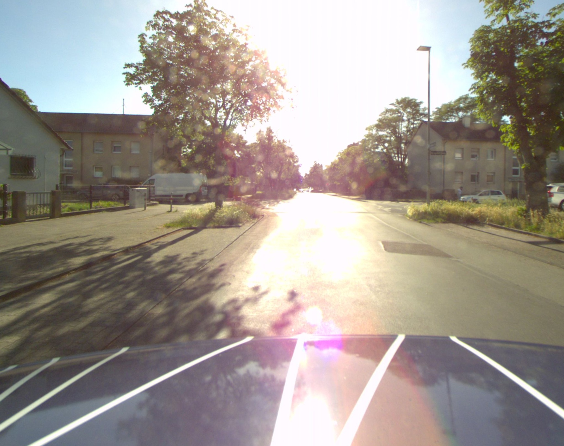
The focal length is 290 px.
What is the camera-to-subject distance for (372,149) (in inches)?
1975

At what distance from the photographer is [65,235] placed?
9180mm

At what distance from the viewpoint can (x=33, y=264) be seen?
626 cm

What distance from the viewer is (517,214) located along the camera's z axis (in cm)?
1037

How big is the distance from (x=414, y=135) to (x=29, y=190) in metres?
40.1

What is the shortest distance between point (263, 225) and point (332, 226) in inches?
114

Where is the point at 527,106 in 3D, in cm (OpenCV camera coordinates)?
(878, -411, 949)

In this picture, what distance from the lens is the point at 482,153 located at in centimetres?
3231

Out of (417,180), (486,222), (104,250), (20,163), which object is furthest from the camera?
(417,180)

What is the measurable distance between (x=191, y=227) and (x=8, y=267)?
196 inches

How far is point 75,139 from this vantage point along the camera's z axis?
33.3 meters

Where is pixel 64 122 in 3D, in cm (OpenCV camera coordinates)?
(-2518, -1183, 3505)

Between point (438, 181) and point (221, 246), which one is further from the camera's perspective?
point (438, 181)

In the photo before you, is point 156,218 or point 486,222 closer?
point 486,222

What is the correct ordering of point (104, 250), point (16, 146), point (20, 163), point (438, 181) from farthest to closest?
1. point (438, 181)
2. point (20, 163)
3. point (16, 146)
4. point (104, 250)

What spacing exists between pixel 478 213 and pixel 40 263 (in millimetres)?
13819

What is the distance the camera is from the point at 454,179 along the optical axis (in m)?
32.6

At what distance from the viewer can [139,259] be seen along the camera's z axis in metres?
6.92

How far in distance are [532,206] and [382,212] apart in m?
8.74

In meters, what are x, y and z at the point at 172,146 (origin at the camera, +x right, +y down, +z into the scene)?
(-12.76, -9.06, 34.82)

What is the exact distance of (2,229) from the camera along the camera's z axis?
9503mm

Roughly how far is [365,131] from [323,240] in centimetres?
4223

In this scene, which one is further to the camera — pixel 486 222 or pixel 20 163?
pixel 20 163
